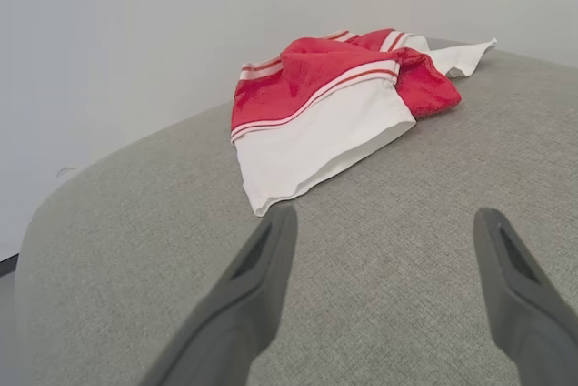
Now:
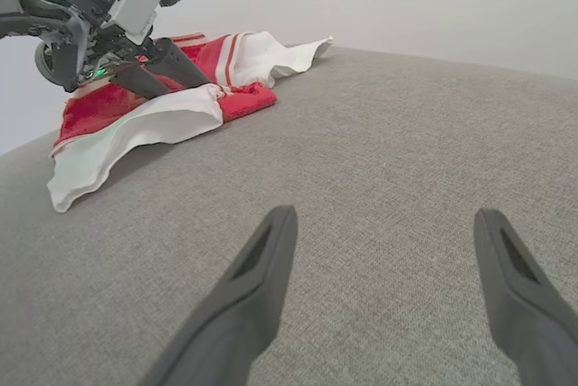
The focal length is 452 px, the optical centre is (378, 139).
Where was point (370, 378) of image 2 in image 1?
out of view
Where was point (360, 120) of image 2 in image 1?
[570, 147]
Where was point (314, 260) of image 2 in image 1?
out of view
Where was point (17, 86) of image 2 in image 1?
[143, 55]
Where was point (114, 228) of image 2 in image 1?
[348, 231]
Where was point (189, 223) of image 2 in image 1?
[431, 239]
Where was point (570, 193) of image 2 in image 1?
out of view
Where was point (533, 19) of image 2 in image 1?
out of view
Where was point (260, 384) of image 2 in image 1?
out of view
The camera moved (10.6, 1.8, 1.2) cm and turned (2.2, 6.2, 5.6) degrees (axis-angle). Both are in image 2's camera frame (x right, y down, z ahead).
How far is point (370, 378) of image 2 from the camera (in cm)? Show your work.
Match in image 1: out of view, so can't triangulate
Depth by eye ≈ 14.6 cm
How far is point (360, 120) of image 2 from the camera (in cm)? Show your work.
Match in image 1: (570, 147)
Lens distortion: small
With the camera's turn undone = (570, 147) rotated by (-2.2, -6.2, -5.6) degrees = (515, 148)
Shift in x = 515 - 360 = 155 px
Pixels from centre = 515 - 378 = 137 px
Depth = (focal length × move right - pixels from centre × move ahead) / shift = (452 × 10.6 - 137 × 1.2) / 155 = (4791.2 - 164.4) / 155 = 4626.8 / 155 = 29.9 cm
